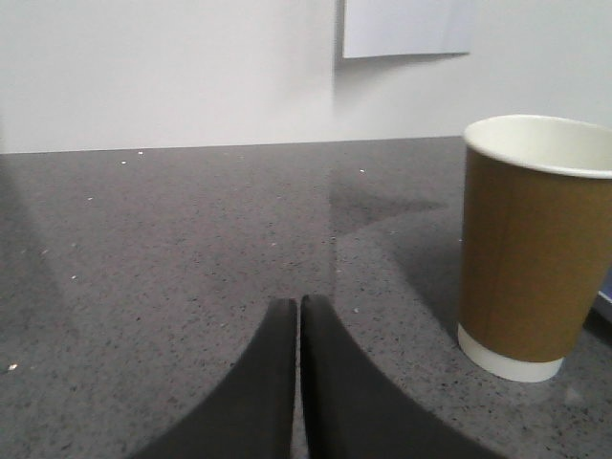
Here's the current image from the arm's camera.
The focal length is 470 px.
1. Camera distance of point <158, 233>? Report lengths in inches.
About 16.7 in from the camera.
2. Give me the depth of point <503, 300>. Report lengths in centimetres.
The depth is 24.8 cm.
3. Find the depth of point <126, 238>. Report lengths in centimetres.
41.5 cm from the camera.
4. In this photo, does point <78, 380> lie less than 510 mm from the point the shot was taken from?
yes
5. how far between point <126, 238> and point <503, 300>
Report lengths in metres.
Roughly 0.306 m.
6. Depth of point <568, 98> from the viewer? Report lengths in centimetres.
Looks like 70.2 cm.
